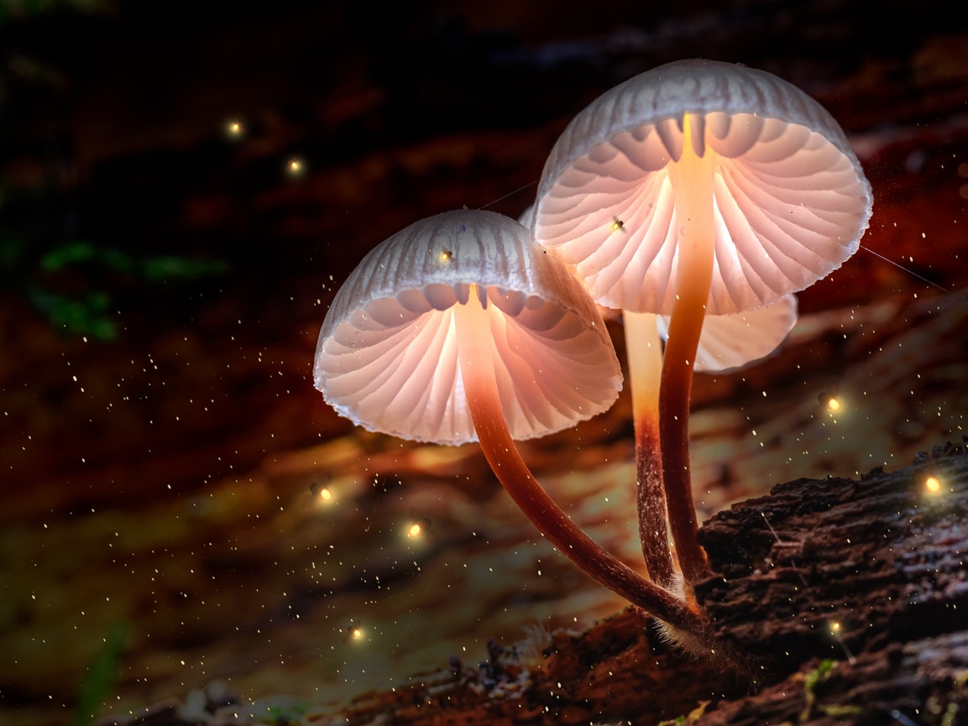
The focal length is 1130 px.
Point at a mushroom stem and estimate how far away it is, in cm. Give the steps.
Pixel: (687, 343)
Edges: (683, 575), (693, 115)
Span in the image = sqrt((693 - 683)**2 + (575 - 115)**2) = 460 px
True span ~ 3.6 cm
Distance = focal length * true span / span in the image = 1130 * 3.6 / 460 = 8.8 cm
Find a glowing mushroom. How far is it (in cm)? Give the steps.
Pixel: (698, 217)
Edges: (683, 570), (724, 66)
Span in the image = sqrt((724 - 683)**2 + (570 - 66)**2) = 506 px
True span ~ 4.0 cm
Distance = focal length * true span / span in the image = 1130 * 4.0 / 506 = 8.9 cm
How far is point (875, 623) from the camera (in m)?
0.081
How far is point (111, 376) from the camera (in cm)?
11.4
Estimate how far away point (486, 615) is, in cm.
9.4
